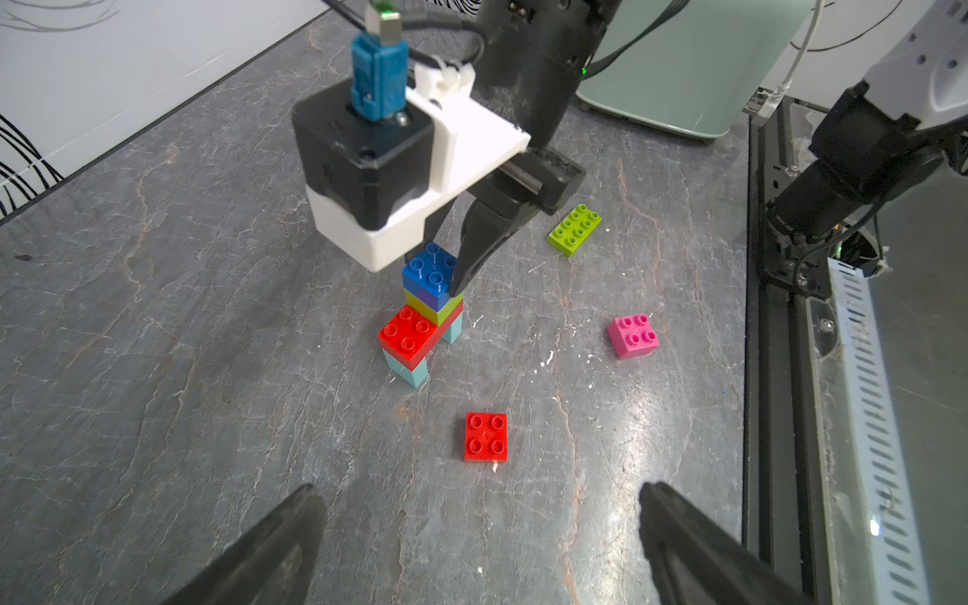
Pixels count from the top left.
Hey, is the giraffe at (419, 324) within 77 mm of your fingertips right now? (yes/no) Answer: No
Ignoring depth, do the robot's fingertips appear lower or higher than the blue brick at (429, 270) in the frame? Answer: Lower
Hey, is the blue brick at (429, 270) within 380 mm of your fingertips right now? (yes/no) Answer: Yes
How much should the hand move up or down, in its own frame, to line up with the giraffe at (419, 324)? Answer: 36 mm down
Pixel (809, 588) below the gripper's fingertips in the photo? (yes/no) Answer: Yes
